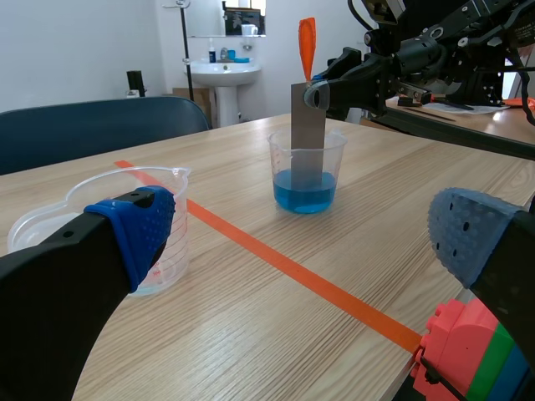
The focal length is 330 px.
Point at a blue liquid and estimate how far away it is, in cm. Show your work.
Position in the image: (313, 200)
Endpoints: (274, 190), (334, 194)
Apparent size = √((334 - 274)² + (194 - 190)²) = 60 px
Physical size ≈ 7.2 cm
Depth = focal length · physical size / apparent size = 330 · 7.2 / 60 = 39.6 cm
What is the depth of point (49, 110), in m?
0.622
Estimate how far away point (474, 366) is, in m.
0.188
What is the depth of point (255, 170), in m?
0.536
